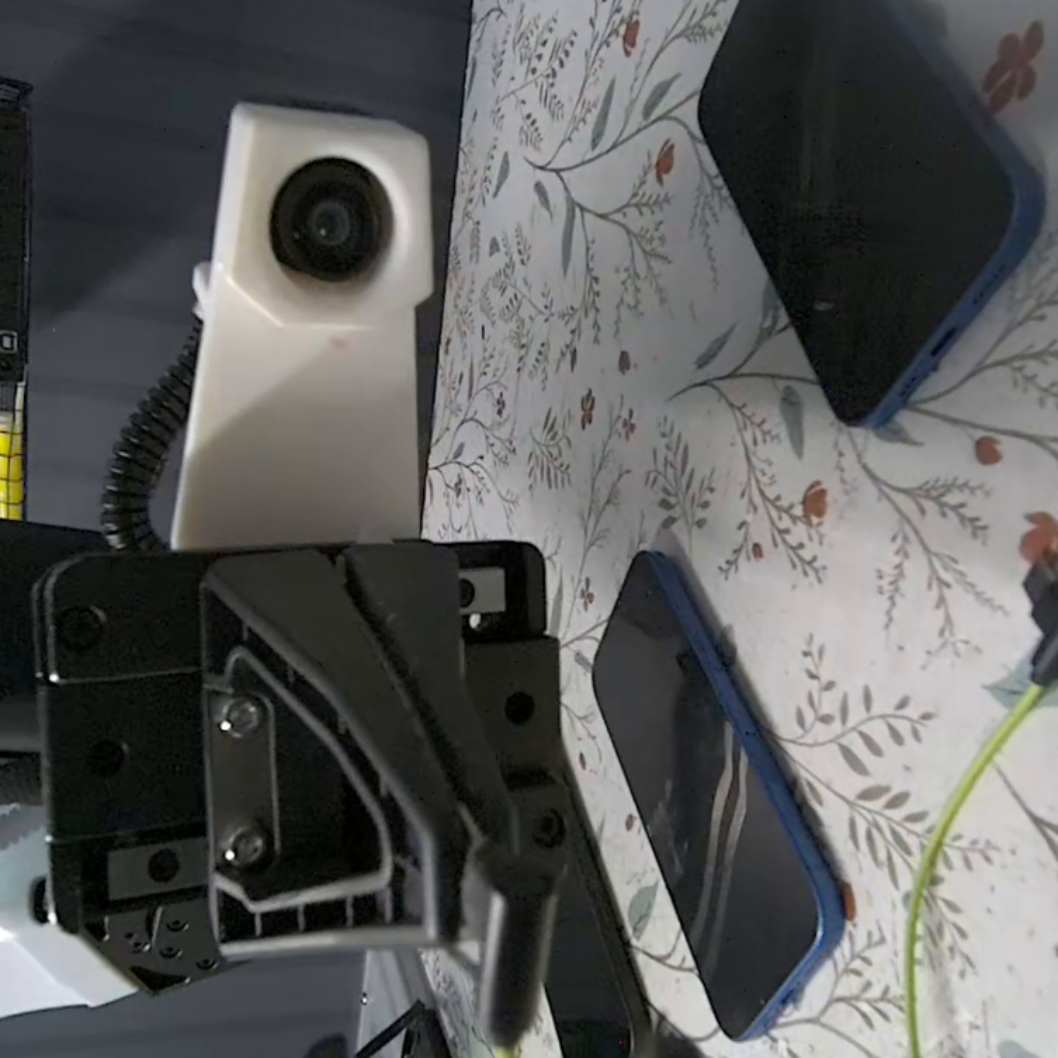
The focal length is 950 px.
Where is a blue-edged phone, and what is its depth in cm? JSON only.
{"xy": [753, 884], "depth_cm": 27.6}
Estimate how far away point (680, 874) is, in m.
0.31
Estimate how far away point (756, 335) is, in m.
0.30
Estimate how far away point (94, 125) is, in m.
0.66
